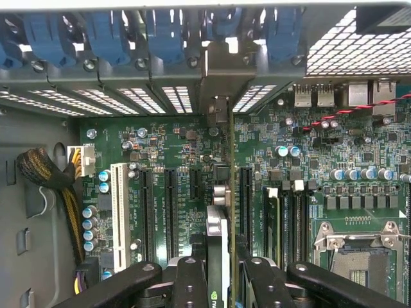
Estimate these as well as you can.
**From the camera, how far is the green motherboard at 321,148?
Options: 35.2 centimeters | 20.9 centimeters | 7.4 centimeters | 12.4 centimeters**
20.9 centimeters

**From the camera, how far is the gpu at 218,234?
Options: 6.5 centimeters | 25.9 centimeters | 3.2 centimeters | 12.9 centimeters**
12.9 centimeters

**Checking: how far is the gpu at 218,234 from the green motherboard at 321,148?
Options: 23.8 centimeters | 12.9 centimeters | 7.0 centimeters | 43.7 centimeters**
12.9 centimeters

